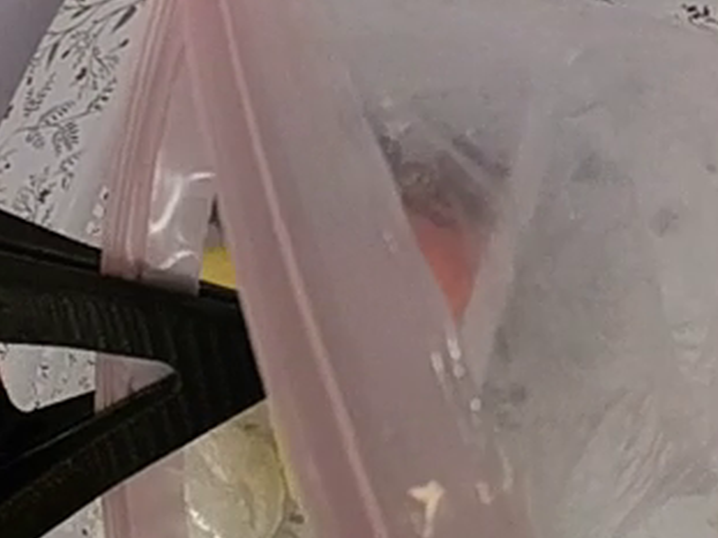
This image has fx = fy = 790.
For this photo, is pixel (42, 356) or pixel (241, 465) closer to the camera? Pixel (241, 465)
Estimate depth: pixel (435, 47). 336 millimetres
In this picture, how far from the camera is pixel (285, 525)? 383 millimetres
which one is more distant pixel (714, 63) or pixel (712, 5) Pixel (712, 5)
Distance of pixel (93, 47) from the lens? 657 millimetres
How far are pixel (714, 63) and pixel (241, 465) from each other? 287 millimetres
